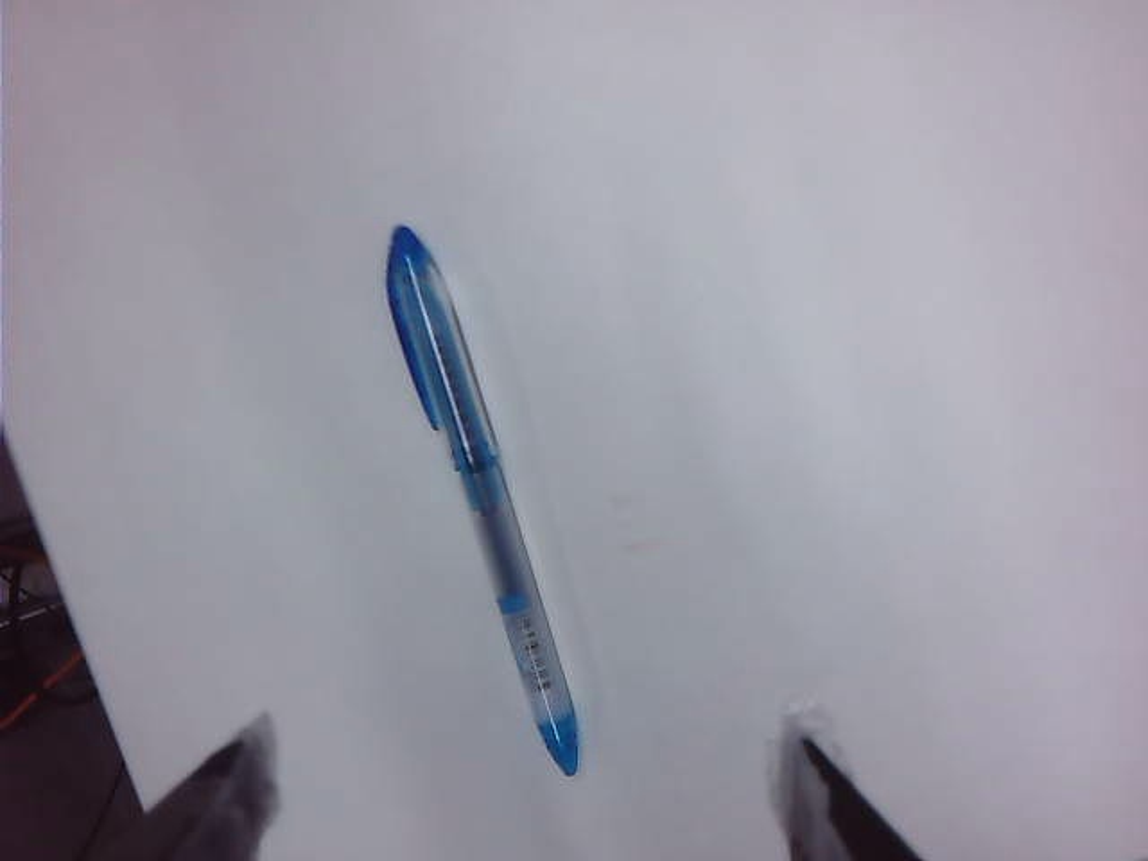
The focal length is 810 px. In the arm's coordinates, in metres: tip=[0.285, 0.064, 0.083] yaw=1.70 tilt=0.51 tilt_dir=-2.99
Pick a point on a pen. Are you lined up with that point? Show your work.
Pen: at (483, 494)
Spot straight below the gripper: (562, 541)
Error right in the image: about -0.022 m
Error up in the image: about 0.013 m
Image right, in the arm's axes = (cos(yaw), sin(yaw)) = (cos(1.70), sin(1.70)) = (-0.129, 0.992)
Image up, in the arm's axes = (-sin(yaw), cos(yaw)) = (-0.992, -0.129)
Move = error right * image right + error up * image up = -0.022 * (-0.129, 0.992) + 0.013 * (-0.992, -0.129) = (-0.010, -0.024) m
Target = tip + move = (0.285, 0.064) + (-0.010, -0.024) = (0.275, 0.040) m
Length of the move = sqrt((-0.010)^2 + (-0.024)^2) = 0.026 m
Lined up (within 0.02 m)? 0.026 >= 0.02, so no
